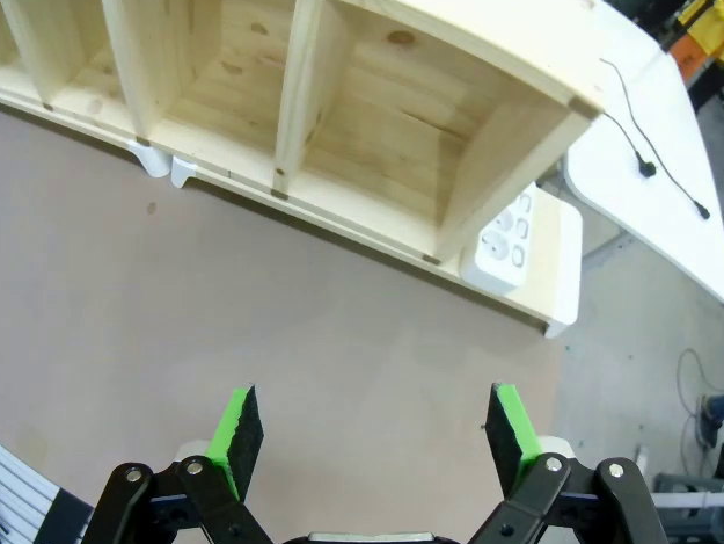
Operator: The white hard-plastic power strip located at x=504, y=241 or the plain white table located at x=641, y=225: which one is nearer the camera?
a) the plain white table
b) the white hard-plastic power strip
Robot: b)
Operator: i need the depth for pixel x=542, y=289
a) 20.4 inches
b) 39.3 inches
Robot: a)
Operator: Please estimate how far pixel x=570, y=319 lies from pixel x=601, y=28.
a) 115.3 inches
b) 72.7 inches
c) 183.1 inches
d) 45.8 inches
Robot: d)
Operator: Report the depth value at pixel x=314, y=466.
a) 16.8 inches
b) 23.5 inches
c) 11.9 inches
Robot: a)
Operator: Judging by depth only, is pixel x=570, y=319 nearer to the viewer than pixel x=609, y=266?
a) Yes
b) No
Robot: a)
Operator: Is pixel x=557, y=67 nearer to the camera than pixel x=512, y=357, or the other way round?
a) pixel x=557, y=67
b) pixel x=512, y=357
Robot: a)
Operator: Give the depth of pixel x=601, y=28 relative to the camera.
a) 107.4 inches
b) 67.3 inches
c) 26.5 inches
d) 42.2 inches
Robot: d)
Operator: Q: distance between the white hard-plastic power strip located at x=504, y=241 and pixel x=557, y=67?
a) 16.3 inches
b) 38.0 inches
c) 24.9 inches
d) 10.7 inches
Robot: d)
